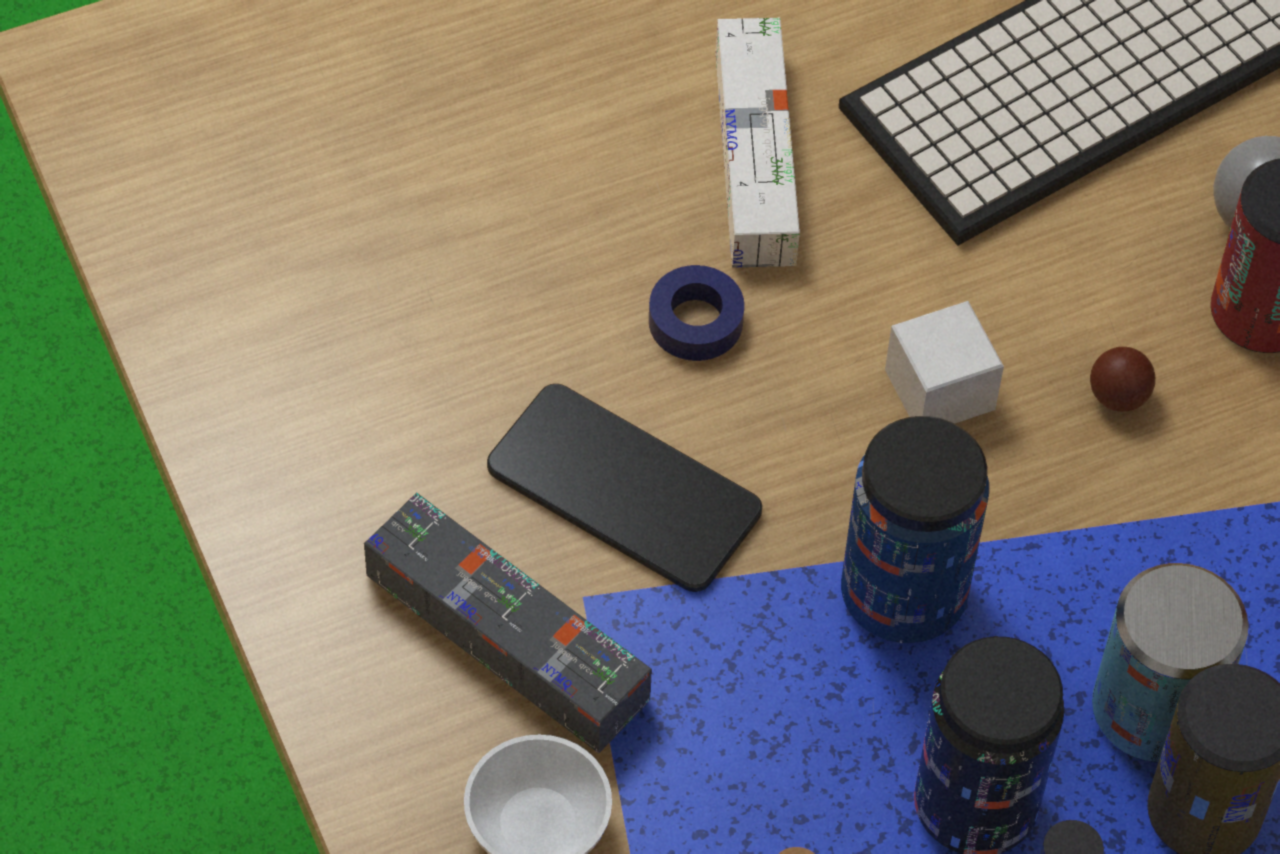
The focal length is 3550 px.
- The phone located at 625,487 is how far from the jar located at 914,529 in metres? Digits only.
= 0.22
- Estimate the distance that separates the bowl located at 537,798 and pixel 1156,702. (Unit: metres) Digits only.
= 0.35
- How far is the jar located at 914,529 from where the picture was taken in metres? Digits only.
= 1.98
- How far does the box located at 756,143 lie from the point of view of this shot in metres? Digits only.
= 2.24
